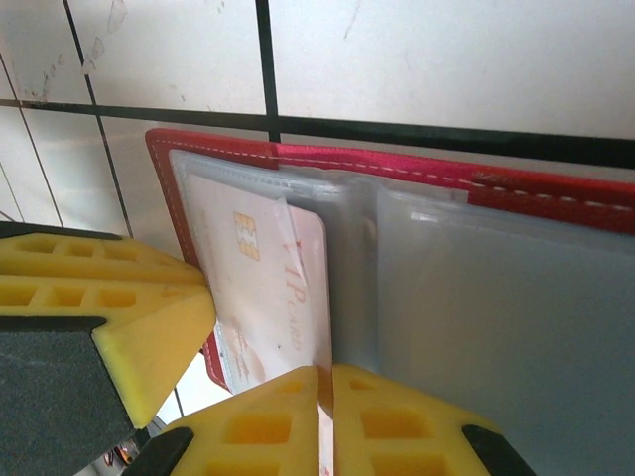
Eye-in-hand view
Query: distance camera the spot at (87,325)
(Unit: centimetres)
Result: 9.3 cm
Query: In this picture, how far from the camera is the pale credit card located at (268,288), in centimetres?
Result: 10.4 cm
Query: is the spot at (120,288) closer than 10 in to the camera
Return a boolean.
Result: True
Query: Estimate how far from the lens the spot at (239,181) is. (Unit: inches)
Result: 3.9 in
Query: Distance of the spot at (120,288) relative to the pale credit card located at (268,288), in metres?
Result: 0.044 m
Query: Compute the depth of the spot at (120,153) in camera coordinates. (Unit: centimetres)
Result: 15.2 cm
